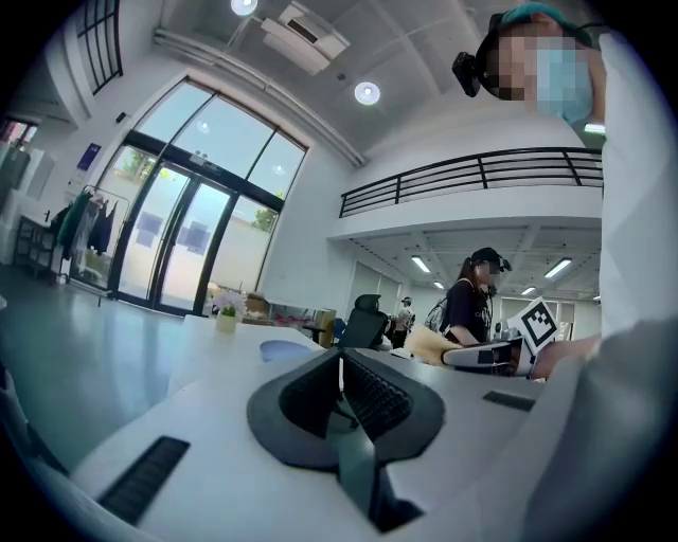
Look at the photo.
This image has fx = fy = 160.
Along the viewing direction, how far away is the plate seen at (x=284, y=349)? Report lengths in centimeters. The depth is 68.1 centimeters.
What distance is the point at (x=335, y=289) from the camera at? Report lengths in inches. 155.5 inches or so.
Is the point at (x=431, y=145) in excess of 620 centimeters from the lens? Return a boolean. False
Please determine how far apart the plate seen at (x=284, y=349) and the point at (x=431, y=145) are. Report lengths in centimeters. Around 413.6 centimeters, point to point.
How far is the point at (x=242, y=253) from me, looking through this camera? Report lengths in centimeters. 274.0 centimeters or so.
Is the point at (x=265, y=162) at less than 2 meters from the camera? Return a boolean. False
